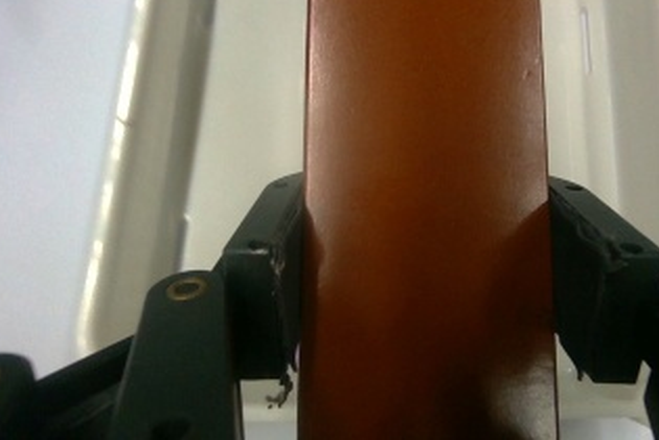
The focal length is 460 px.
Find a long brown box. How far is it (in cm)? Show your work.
Position in the image: (429, 346)
Endpoints: (306, 188), (544, 188)
Apparent span = 544 - 306 = 238 px
Real span ≈ 4.1 cm
Distance from the camera = focal length × real span / apparent span = 460 × 4.1 / 238 = 7.9 cm
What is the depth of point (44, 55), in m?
0.18
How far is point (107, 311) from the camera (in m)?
0.14
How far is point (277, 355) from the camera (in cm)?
7.1
